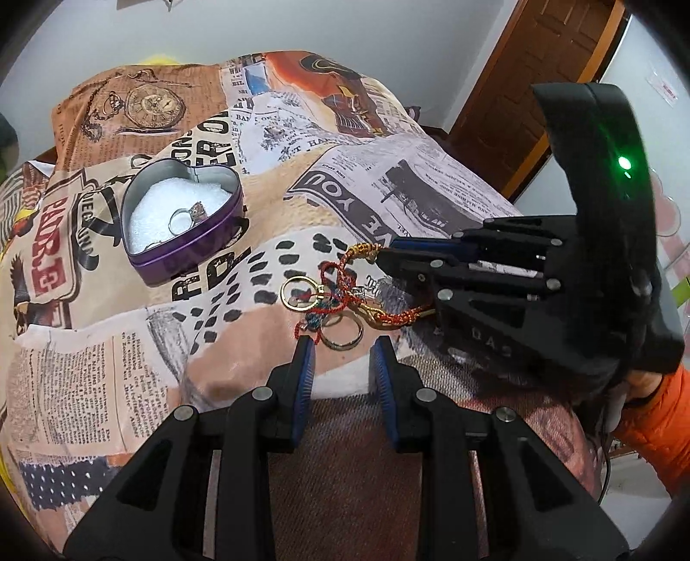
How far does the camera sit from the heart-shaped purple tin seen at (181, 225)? 15.4 cm.
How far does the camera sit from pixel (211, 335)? 12.1 cm.
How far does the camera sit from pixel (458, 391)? 10.7 cm.
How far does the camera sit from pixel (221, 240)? 17.4 cm.
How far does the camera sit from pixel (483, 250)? 14.1 cm.
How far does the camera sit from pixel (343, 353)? 11.7 cm.
